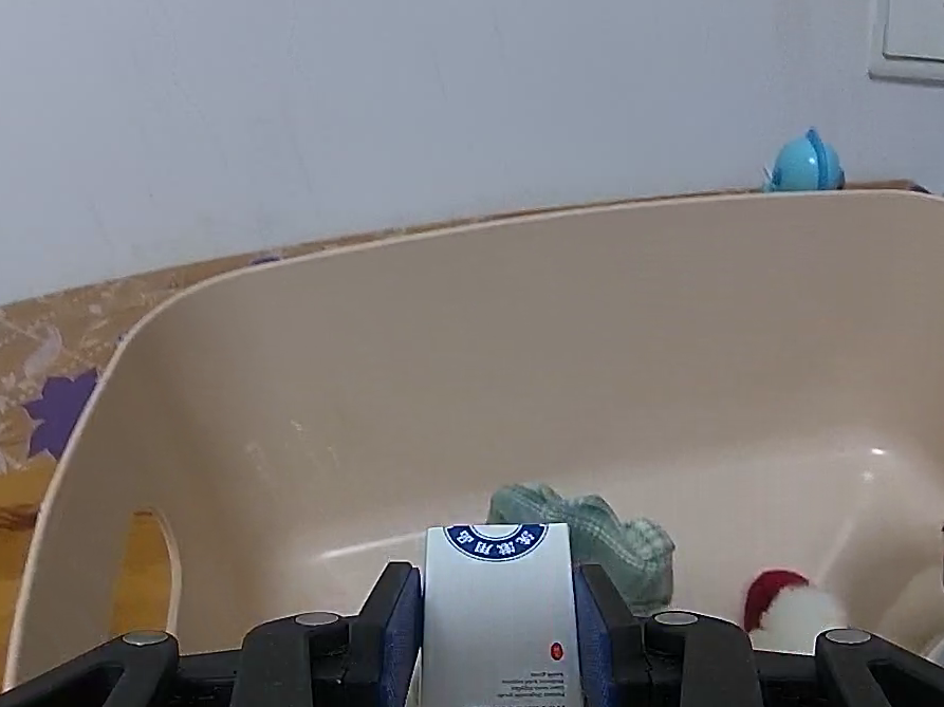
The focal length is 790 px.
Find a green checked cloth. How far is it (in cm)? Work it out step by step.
Position in the image: (632, 550)
Opposite edges: (511, 485), (672, 583)
Size in pixels = sqrt((672 - 511)^2 + (583 - 485)^2) = 188 px
Physical size: about 5.7 cm
Depth = focal length * physical size / size in pixels = 790 * 5.7 / 188 = 24.0 cm
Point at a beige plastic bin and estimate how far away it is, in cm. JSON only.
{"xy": [784, 377], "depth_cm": 29.4}
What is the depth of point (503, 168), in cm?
52.1
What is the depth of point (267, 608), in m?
0.269
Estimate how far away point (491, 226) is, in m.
0.244
